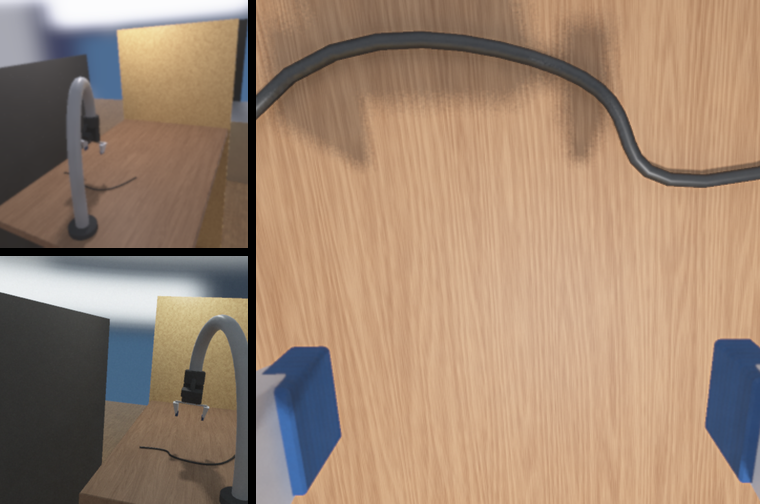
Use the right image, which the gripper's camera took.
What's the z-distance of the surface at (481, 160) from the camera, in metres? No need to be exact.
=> 0.18 m
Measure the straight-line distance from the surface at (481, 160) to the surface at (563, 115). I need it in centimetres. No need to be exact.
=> 4 cm
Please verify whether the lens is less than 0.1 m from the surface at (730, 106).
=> No
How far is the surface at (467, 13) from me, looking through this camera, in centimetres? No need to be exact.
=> 17 cm
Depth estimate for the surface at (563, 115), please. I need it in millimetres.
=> 177 mm
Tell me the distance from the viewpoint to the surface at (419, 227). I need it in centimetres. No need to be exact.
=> 19 cm
